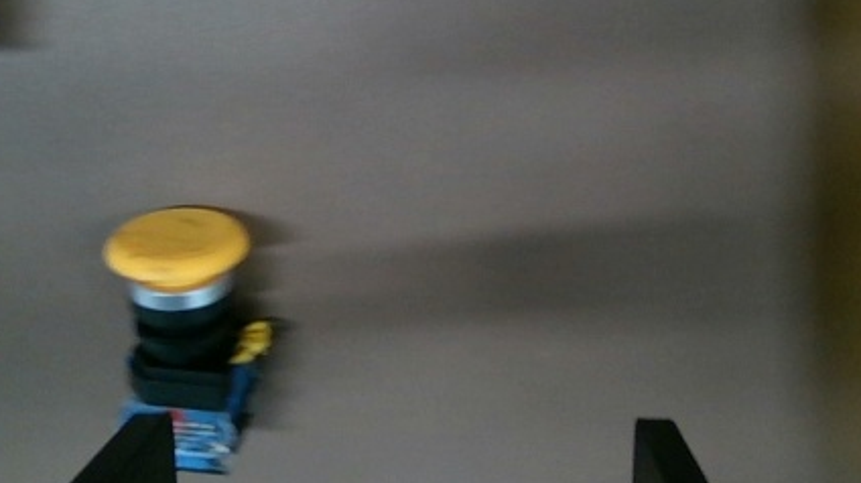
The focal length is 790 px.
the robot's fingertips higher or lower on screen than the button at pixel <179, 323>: lower
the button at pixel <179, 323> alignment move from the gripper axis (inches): left: 2.7, up: 0.2
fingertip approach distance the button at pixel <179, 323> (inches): 2.4
